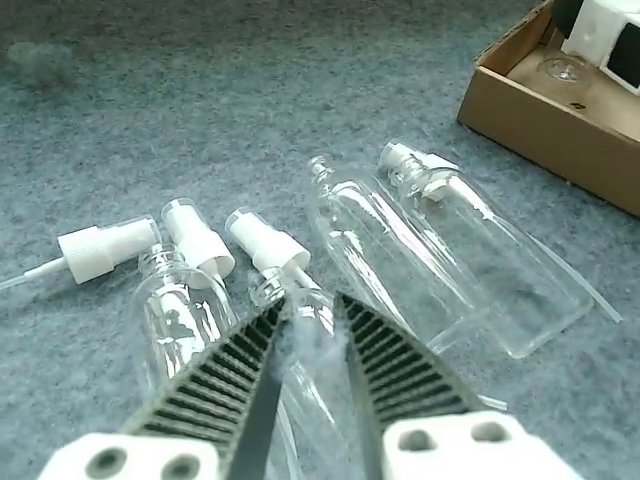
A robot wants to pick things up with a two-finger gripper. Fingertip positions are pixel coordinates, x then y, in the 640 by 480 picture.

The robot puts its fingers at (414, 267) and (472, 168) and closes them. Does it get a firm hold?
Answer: Yes

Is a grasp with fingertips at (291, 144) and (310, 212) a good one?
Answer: No

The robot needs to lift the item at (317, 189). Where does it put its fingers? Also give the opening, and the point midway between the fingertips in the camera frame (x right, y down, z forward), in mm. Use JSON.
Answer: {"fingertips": [[412, 145], [439, 250]], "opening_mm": 79, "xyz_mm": [59, -25, 254]}

